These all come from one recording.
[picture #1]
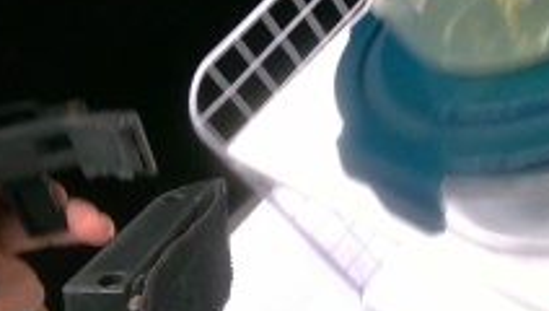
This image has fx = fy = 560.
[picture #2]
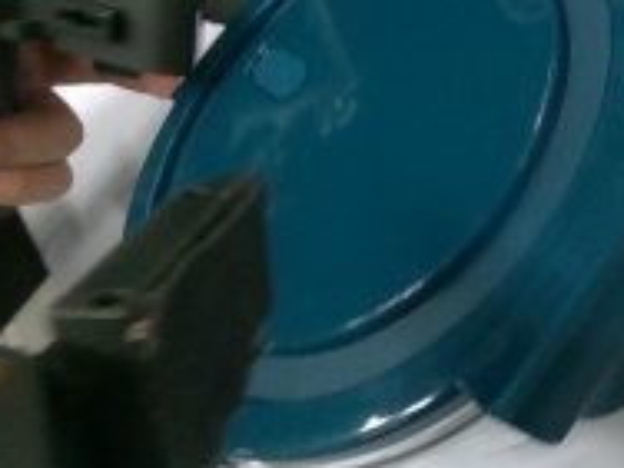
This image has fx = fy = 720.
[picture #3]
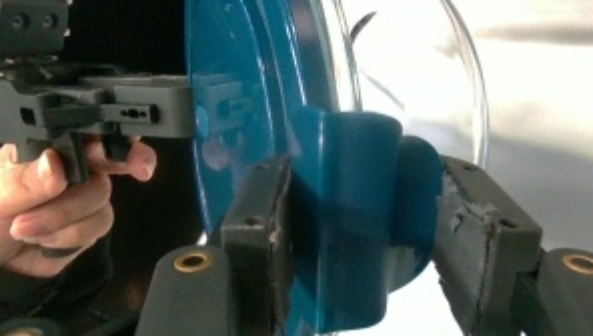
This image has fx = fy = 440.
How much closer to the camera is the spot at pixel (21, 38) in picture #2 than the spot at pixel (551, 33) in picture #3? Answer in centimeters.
11.0cm
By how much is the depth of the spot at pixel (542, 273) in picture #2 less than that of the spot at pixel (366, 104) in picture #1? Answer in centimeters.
9.7cm
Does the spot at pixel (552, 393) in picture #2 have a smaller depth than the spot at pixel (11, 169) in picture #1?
Yes
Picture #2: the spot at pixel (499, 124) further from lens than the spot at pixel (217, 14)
No
